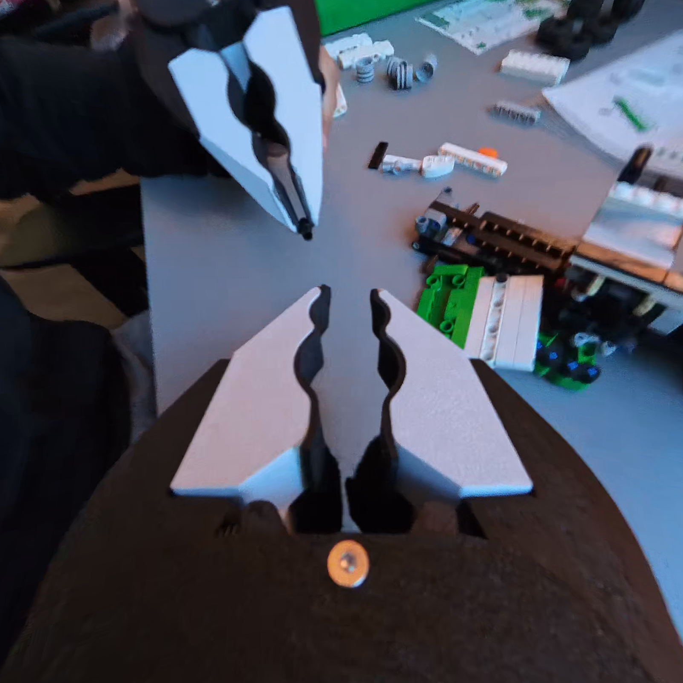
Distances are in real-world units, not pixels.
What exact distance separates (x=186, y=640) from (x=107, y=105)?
1.252ft

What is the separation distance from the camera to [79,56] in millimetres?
288

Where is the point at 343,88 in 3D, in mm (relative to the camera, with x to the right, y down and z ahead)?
(4, -258, 336)

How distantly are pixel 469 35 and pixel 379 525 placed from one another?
0.47m

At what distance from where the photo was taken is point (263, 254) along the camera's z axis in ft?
0.83

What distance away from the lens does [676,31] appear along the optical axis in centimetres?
29.0

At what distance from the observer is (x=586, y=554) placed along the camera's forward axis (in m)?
0.05

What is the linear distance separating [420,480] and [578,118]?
1.051 feet

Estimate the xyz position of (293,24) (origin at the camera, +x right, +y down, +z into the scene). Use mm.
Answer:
(-22, -150, 156)

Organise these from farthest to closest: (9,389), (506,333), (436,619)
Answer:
1. (9,389)
2. (506,333)
3. (436,619)

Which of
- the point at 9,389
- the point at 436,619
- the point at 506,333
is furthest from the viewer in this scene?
the point at 9,389

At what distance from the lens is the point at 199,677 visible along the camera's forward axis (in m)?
0.04

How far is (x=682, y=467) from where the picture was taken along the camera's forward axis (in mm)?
149

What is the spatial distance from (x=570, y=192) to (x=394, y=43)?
281mm

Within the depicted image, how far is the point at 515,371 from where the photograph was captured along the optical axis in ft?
0.60

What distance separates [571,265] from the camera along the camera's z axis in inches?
5.86

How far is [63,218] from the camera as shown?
1.267 ft

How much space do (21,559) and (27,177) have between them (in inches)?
13.75

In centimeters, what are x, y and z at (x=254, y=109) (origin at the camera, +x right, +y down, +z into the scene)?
(-5.1, -14.1, 20.2)

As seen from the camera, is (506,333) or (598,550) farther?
(506,333)

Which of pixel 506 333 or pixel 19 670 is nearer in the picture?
pixel 19 670

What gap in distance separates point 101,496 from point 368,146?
1.001 ft
